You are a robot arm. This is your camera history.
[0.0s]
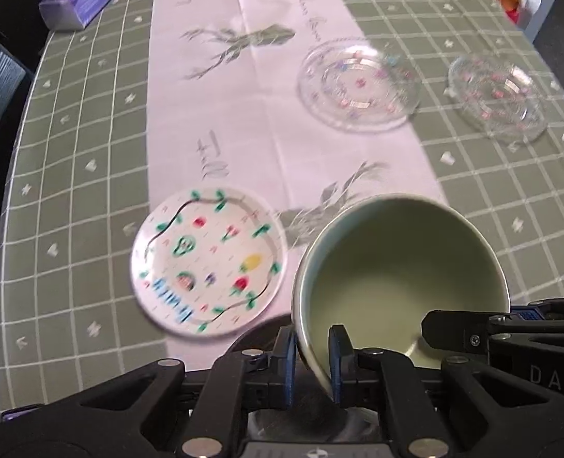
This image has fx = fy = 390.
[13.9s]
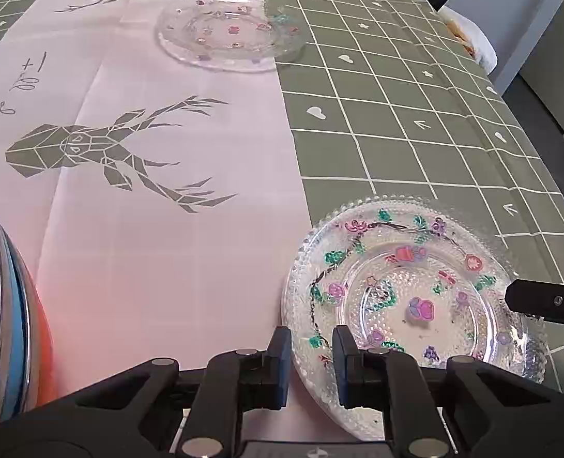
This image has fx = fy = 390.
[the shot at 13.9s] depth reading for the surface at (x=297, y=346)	168 millimeters
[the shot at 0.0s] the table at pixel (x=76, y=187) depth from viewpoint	407 millimeters
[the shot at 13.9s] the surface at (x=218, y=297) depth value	192 millimeters
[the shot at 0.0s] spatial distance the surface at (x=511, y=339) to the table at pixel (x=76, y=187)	444 millimeters
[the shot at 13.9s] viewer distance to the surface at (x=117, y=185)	219 millimeters
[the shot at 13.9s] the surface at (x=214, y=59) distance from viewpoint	314 millimeters
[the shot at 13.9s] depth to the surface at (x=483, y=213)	268 millimeters
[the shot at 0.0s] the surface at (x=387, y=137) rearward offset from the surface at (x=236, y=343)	90 millimeters
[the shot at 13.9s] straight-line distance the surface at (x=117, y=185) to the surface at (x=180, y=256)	64 millimeters
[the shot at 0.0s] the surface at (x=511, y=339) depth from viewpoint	113 millimeters
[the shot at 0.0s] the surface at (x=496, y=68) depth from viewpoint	456 millimeters
